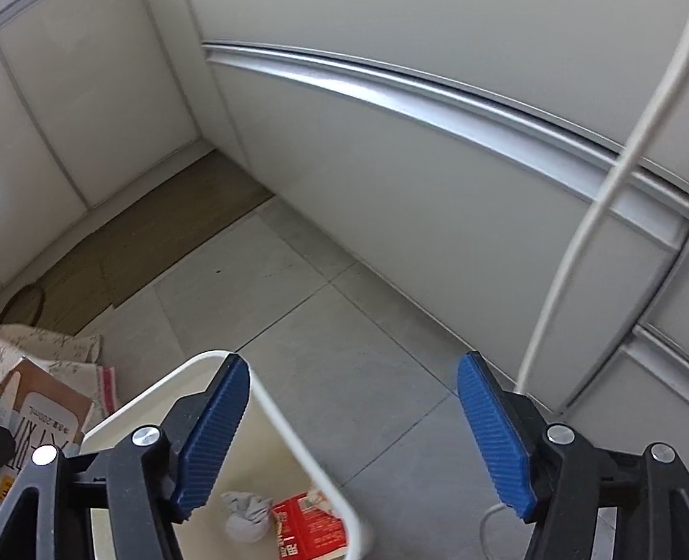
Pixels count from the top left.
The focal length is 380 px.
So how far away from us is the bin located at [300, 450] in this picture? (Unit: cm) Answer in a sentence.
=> The range from the camera to the bin located at [300, 450] is 24.5 cm.
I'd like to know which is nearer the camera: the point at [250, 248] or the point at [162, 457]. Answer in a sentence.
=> Of the point at [250, 248] and the point at [162, 457], nearest the camera position is the point at [162, 457].
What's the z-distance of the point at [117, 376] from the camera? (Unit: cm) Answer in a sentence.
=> The distance from the camera to the point at [117, 376] is 64.1 cm.
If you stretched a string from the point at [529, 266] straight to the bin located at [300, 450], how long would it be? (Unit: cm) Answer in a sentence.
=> The distance from the point at [529, 266] to the bin located at [300, 450] is 22.1 cm.
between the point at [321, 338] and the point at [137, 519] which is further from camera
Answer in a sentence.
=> Depth comparison of the point at [321, 338] and the point at [137, 519]: the farther is the point at [321, 338].
